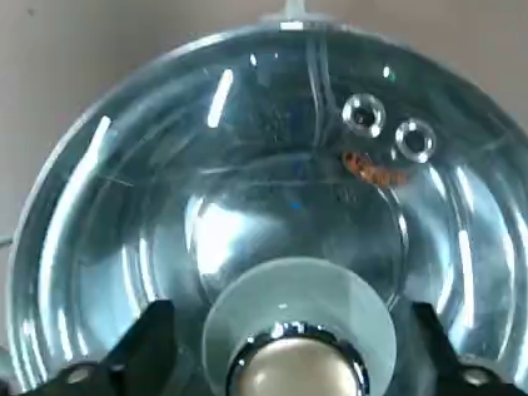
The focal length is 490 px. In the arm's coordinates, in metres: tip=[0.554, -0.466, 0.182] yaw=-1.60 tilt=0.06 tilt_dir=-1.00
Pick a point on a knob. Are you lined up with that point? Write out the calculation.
Knob: at (299, 391)
Going straight down, the gripper lands at: (294, 317)
Gap right in the picture ≈ 0.002 m
Gap up in the picture ≈ -0.020 m
Picture right, in the arm's axes = (cos(yaw), sin(yaw)) = (cos(-1.60), sin(-1.60)) = (-0.029, -1.000)
Picture up, in the arm's axes = (-sin(yaw), cos(yaw)) = (1.000, -0.029)
Move = gap right × picture right + gap up × picture up = 0.002 × (-0.029, -1.000) + (-0.020) × (1.000, -0.029) = (-0.020, -0.001) m
Goal = tip + move = (0.554, -0.466) + (-0.020, -0.001) = (0.534, -0.467) m
Distance to move = √((-0.020)² + (-0.001)²) = 0.02002 m
Lined up (within 0.02 m)? 0.02002 ≥ 0.02, so no
